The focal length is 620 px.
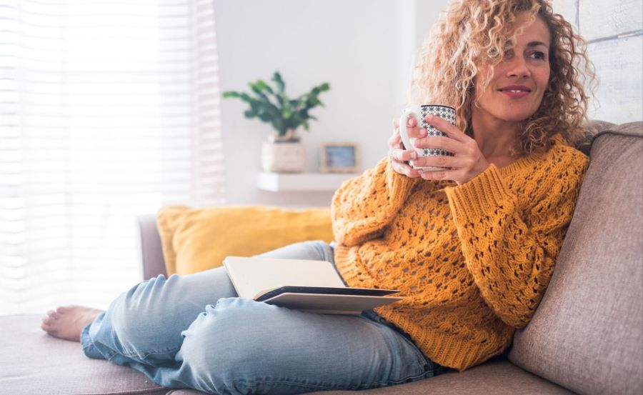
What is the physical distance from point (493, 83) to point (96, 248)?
1.91m

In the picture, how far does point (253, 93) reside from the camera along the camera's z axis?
2.96 meters

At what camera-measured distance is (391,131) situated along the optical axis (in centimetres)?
312

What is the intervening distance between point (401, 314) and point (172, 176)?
5.66 feet

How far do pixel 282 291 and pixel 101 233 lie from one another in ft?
5.83

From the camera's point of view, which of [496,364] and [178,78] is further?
[178,78]

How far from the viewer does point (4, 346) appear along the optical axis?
56.9 inches

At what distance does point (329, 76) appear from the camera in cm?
305

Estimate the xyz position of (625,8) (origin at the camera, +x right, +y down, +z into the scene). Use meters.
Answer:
(0.70, -0.44, 1.42)

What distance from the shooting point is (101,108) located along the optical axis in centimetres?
263

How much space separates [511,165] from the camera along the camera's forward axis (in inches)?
50.3

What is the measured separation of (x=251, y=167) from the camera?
3.01m

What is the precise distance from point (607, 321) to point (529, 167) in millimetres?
372

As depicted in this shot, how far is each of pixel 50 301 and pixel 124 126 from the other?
0.79 metres

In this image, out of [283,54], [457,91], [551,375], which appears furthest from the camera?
[283,54]

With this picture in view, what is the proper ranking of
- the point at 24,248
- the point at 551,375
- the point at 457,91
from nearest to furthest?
the point at 551,375
the point at 457,91
the point at 24,248

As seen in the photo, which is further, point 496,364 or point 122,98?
point 122,98

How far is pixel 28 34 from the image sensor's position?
2.43 meters

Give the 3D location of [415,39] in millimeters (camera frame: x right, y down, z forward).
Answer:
(414, -695, 2713)

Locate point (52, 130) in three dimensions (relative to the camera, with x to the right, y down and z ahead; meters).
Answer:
(-1.10, -0.27, 2.52)

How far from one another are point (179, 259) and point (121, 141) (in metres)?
1.10

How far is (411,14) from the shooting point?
2.77 metres

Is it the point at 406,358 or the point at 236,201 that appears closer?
the point at 406,358
